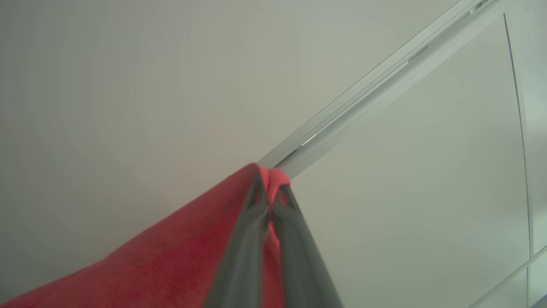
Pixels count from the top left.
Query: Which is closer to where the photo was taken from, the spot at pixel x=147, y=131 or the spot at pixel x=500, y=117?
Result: spot at pixel x=147, y=131
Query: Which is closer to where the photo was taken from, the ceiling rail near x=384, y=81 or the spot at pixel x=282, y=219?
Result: spot at pixel x=282, y=219
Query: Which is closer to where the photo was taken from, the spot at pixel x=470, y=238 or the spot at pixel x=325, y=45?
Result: spot at pixel x=325, y=45
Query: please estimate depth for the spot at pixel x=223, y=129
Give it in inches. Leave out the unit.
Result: 12.2
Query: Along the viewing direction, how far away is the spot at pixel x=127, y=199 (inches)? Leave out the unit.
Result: 12.6
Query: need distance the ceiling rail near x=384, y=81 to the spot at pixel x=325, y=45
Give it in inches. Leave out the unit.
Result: 4.6
